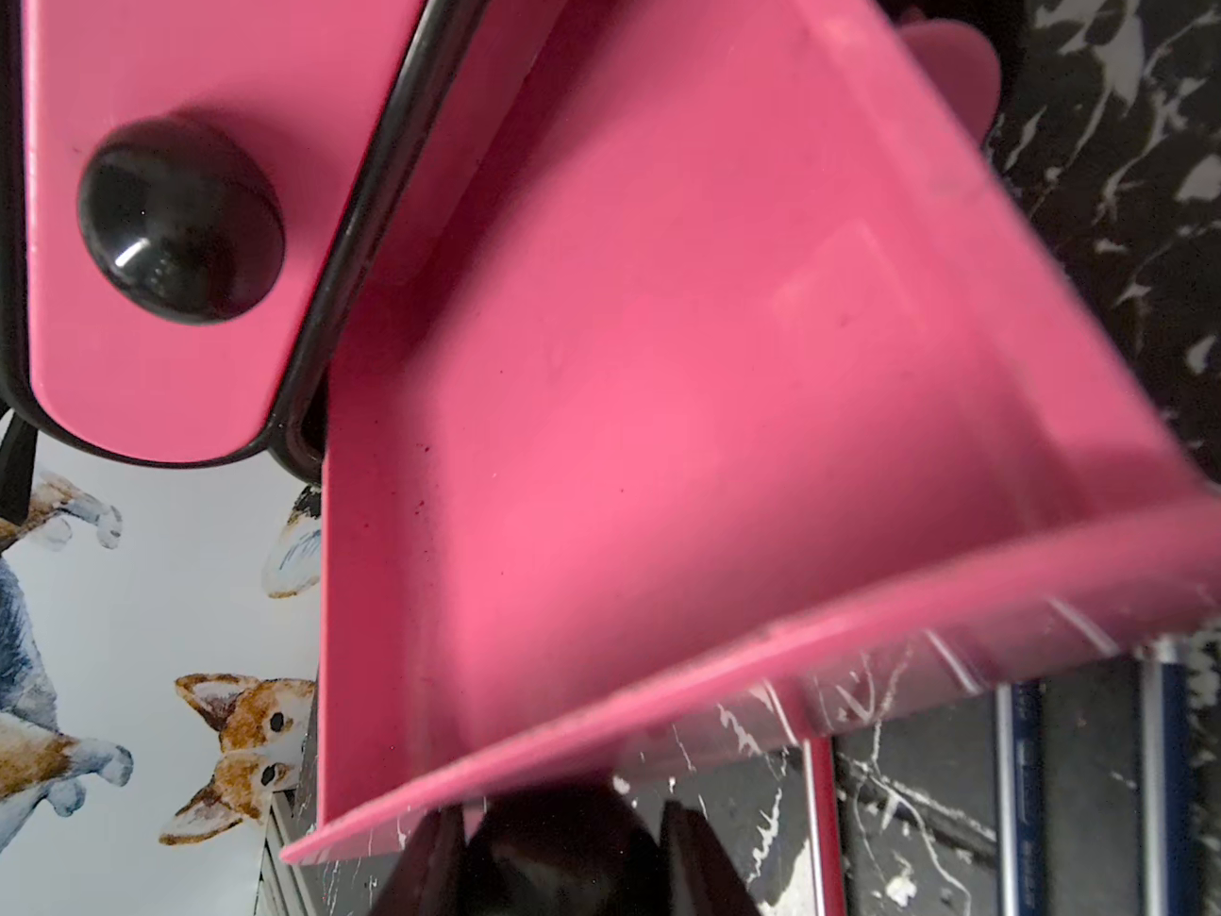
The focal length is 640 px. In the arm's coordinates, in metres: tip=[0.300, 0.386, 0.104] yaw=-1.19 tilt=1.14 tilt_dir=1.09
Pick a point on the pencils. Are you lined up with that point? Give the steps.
Pencils: at (1159, 838)
Spot straight below the gripper: (898, 794)
Gap right in the picture ≈ 0.046 m
Gap up in the picture ≈ -0.001 m
Picture right, in the arm's axes = (cos(yaw), sin(yaw)) = (cos(-1.19), sin(-1.19)) = (0.372, -0.928)
Picture up, in the arm's axes = (-sin(yaw), cos(yaw)) = (0.928, 0.372)
Move = gap right · picture right + gap up · picture up = 0.046 · (0.372, -0.928) + (-0.001) · (0.928, 0.372) = (0.016, -0.043) m
Target = tip + move = (0.300, 0.386) + (0.016, -0.043) = (0.316, 0.343) m
Distance to move = √(0.016² + (-0.043)²) = 0.046 m
Lined up (within 0.02 m)? 0.046 ≥ 0.02, so no
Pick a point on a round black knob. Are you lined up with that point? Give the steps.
Round black knob: at (560, 915)
Spot straight below the gripper: (898, 794)
Gap right in the picture ≈ 0.016 m, after correcting for the viewing angle (in raw pixels, the point is left of the landing spot)
Gap up in the picture ≈ -0.003 m
Picture right, in the arm's axes = (cos(yaw), sin(yaw)) = (cos(-1.19), sin(-1.19)) = (0.372, -0.928)
Picture up, in the arm's axes = (-sin(yaw), cos(yaw)) = (0.928, 0.372)
Move = gap right · picture right + gap up · picture up = 0.016 · (0.372, -0.928) + (-0.003) · (0.928, 0.372) = (0.003, -0.016) m
Target = tip + move = (0.300, 0.386) + (0.003, -0.016) = (0.303, 0.370) m
Distance to move = √(0.003² + (-0.016)²) = 0.016 m
Lined up (within 0.02 m)? 0.016 < 0.02, so yes
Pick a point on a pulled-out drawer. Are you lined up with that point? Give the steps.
Pulled-out drawer: at (666, 346)
Spot straight below the gripper: (898, 794)
Gap right in the picture ≈ 0.011 m, after correcting for the viewing angle (in raw pixels, the point is left of the landing spot)
Gap up in the picture ≈ 0.076 m
Picture right, in the arm's axes = (cos(yaw), sin(yaw)) = (cos(-1.19), sin(-1.19)) = (0.372, -0.928)
Picture up, in the arm's axes = (-sin(yaw), cos(yaw)) = (0.928, 0.372)
Move = gap right · picture right + gap up · picture up = 0.011 · (0.372, -0.928) + 0.076 · (0.928, 0.372) = (0.075, 0.018) m
Target = tip + move = (0.300, 0.386) + (0.075, 0.018) = (0.375, 0.404) m
Distance to move = √(0.075² + 0.018²) = 0.077 m
Lined up (within 0.02 m)? 0.077 ≥ 0.02, so no
